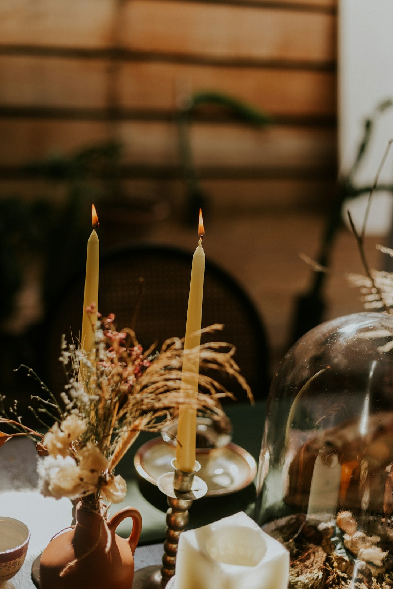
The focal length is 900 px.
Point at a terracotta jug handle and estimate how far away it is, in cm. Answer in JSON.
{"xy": [135, 525], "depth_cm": 90.9}
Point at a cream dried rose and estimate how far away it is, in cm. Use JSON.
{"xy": [64, 478], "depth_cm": 78.7}
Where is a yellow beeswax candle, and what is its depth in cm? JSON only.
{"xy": [190, 364], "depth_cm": 85.3}
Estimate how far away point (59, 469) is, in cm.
78.8
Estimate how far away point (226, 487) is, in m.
1.203
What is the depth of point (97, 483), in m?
0.807
